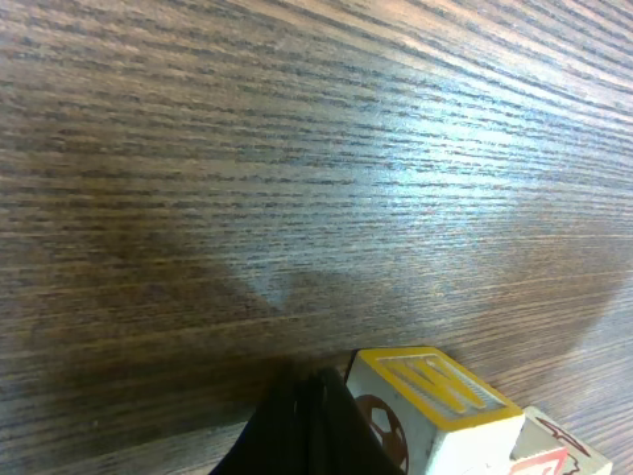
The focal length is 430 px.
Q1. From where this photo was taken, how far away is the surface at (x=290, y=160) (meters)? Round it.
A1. 0.08 m or so.

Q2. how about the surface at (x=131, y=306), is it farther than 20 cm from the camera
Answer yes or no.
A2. No.

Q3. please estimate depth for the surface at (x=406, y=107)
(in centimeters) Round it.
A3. About 9 cm.

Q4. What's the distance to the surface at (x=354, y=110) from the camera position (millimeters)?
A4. Around 83 mm.

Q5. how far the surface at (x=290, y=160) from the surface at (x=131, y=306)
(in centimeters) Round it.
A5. Somewhere around 4 cm.

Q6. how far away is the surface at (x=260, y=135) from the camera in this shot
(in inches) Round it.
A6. 3 in or so.

